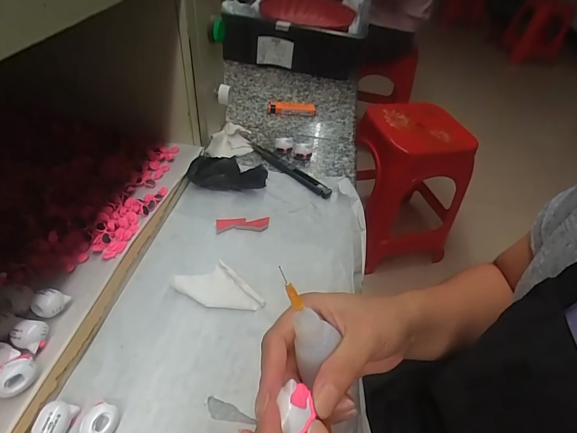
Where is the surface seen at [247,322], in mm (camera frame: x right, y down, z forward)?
(-36, 93, 310)

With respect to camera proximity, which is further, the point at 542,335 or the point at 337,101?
the point at 337,101

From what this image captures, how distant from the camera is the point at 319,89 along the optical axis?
27.11 inches

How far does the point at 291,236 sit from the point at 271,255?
0.038m

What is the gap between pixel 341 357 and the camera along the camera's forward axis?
19.0cm

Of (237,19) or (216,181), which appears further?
(237,19)

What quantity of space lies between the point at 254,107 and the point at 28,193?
1.193ft

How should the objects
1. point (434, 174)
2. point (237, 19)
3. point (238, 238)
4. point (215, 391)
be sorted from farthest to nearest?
point (434, 174), point (237, 19), point (238, 238), point (215, 391)

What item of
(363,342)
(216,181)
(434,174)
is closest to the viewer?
(363,342)

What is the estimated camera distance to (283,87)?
68.0cm

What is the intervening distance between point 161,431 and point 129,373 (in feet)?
0.167

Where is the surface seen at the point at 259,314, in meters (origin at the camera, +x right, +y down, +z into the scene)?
(-0.026, 0.088, 0.316)

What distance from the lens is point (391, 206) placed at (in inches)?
45.68

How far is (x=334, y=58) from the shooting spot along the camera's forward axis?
0.822m

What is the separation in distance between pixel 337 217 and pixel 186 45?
0.811 ft

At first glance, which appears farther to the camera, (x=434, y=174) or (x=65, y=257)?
(x=434, y=174)

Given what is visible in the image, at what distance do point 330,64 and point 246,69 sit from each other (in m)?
0.243

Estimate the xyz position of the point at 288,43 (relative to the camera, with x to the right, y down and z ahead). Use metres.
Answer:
(-0.001, -0.331, 0.673)

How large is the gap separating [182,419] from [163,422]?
0.044 ft

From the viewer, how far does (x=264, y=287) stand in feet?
1.103

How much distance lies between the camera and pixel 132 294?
320 millimetres

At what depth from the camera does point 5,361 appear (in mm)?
244

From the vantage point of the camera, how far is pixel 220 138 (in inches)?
19.42
